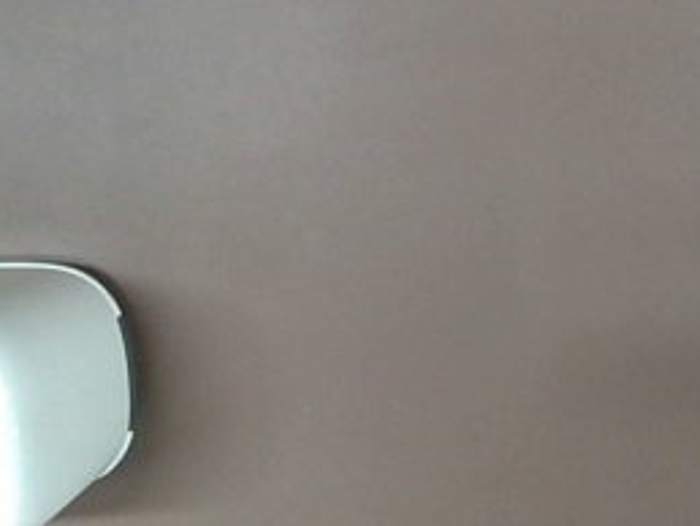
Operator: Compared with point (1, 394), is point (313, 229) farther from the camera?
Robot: yes
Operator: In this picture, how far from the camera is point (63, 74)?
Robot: about 63.1 cm
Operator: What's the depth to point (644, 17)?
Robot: about 58.6 cm
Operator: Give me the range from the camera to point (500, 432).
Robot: about 62.8 cm
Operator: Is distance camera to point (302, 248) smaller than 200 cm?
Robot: yes
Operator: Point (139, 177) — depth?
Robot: about 63.3 cm
